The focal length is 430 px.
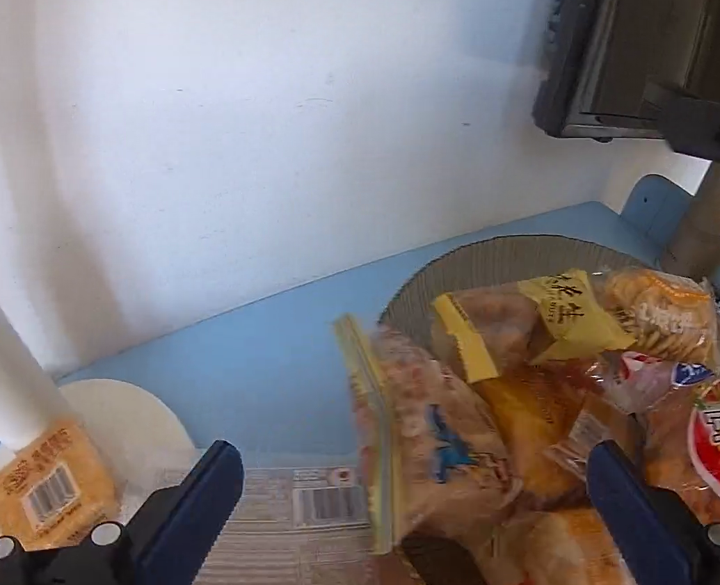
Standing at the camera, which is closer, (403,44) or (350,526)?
(350,526)

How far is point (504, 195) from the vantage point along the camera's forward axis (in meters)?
0.42

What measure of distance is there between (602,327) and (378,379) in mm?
121

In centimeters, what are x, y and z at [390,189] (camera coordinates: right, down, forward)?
(2.4, -8.4, 34.1)

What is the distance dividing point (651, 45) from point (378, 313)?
295 mm

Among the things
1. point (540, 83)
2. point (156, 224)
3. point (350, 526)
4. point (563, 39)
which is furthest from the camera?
point (540, 83)

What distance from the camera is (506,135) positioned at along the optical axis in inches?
14.31

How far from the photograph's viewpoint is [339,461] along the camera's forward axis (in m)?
0.20

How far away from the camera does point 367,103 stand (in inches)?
10.91

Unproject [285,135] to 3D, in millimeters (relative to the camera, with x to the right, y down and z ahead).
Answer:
(-50, -102, 263)

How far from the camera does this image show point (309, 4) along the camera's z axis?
0.685 feet

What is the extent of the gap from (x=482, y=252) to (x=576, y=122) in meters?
0.11

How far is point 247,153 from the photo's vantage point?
0.843ft

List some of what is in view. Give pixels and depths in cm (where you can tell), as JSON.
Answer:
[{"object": "blue table", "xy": [288, 313], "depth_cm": 32.6}, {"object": "flat clear packet", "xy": [302, 535]}, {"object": "small orange pack", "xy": [51, 487]}]

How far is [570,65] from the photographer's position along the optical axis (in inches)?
8.06

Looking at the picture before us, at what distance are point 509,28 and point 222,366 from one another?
33.6 cm

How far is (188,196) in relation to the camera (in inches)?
9.99

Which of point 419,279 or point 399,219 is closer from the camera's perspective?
point 419,279
